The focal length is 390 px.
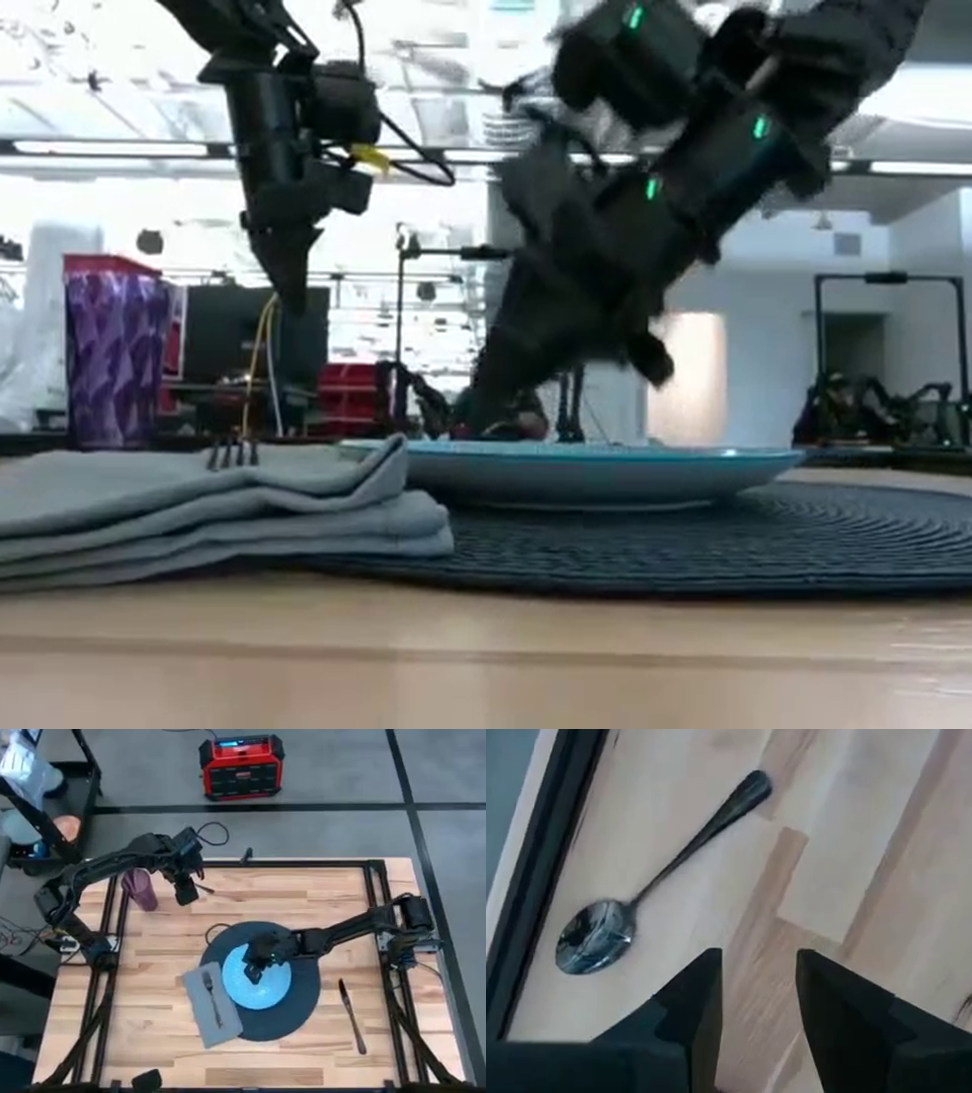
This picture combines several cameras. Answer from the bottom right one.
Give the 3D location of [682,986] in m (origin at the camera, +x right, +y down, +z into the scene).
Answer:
(-0.010, 0.015, 0.080)

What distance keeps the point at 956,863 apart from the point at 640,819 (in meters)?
0.183

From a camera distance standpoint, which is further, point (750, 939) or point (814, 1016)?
point (750, 939)

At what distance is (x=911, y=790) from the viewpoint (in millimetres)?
212

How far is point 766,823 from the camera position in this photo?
22.4 centimetres

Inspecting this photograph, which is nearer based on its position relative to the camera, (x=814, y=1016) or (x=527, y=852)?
(x=814, y=1016)

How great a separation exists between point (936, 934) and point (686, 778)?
169 millimetres

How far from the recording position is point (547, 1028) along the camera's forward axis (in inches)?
10.26

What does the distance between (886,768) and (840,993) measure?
0.177 meters

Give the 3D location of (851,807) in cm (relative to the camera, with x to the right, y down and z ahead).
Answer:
(6.9, -5.9, 21.7)

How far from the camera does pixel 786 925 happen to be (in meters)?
0.230

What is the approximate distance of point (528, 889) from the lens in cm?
23.4

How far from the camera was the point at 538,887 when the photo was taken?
0.779ft

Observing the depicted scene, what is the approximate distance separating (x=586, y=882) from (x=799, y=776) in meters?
0.144

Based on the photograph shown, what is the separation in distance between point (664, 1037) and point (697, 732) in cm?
20.3

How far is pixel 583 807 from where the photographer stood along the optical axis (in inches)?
9.29

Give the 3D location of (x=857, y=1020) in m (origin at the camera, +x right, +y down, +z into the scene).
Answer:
(0.023, 0.019, 0.070)

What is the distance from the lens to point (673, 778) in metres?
0.227

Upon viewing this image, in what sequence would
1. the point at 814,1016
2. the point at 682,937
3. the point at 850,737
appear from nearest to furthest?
the point at 814,1016 < the point at 850,737 < the point at 682,937

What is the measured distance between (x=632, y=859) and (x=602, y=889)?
0.090 feet

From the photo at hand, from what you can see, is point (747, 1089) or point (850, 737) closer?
point (850, 737)

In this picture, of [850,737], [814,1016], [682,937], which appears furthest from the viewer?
[682,937]

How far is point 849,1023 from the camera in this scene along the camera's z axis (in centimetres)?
7.3
